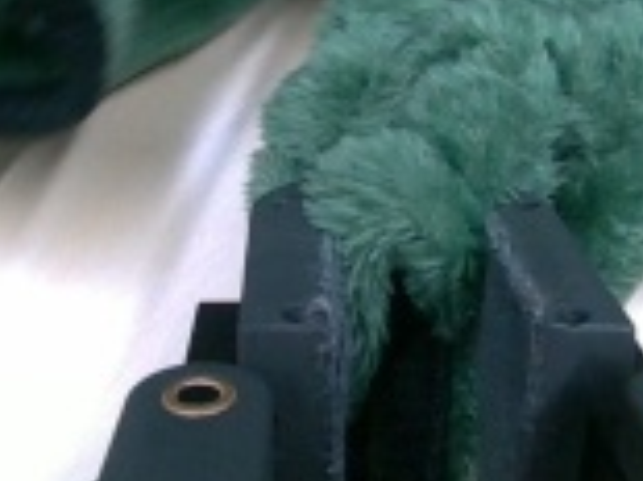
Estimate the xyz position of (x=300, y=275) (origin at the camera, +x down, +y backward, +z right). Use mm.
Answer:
(3, -78, -2)

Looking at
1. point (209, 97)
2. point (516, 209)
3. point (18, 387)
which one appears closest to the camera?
point (516, 209)

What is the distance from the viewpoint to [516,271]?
78mm

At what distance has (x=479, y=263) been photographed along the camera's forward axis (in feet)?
0.282

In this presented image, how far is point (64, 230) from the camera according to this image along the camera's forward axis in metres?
0.143

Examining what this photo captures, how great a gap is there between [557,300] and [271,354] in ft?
0.077

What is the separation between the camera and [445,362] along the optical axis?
8.8cm

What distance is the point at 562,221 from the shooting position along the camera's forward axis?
3.41 inches

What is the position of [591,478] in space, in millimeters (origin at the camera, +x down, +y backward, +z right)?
(19, -73, 22)

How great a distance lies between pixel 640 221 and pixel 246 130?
0.257ft

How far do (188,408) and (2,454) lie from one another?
0.074 metres

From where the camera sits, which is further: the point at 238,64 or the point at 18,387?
the point at 238,64

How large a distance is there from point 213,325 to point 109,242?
0.064m

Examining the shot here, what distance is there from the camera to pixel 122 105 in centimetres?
15.3

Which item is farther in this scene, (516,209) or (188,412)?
(516,209)

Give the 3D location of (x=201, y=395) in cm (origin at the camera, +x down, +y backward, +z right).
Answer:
(1.2, -7.0, -0.9)

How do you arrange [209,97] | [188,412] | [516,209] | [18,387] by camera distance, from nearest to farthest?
[188,412], [516,209], [18,387], [209,97]

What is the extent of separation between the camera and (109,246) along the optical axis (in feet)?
0.470

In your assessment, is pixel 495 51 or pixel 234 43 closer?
pixel 495 51

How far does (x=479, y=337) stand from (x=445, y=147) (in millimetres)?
19

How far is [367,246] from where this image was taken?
0.274 feet

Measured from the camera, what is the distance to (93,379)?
135 mm

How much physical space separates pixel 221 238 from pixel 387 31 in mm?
57
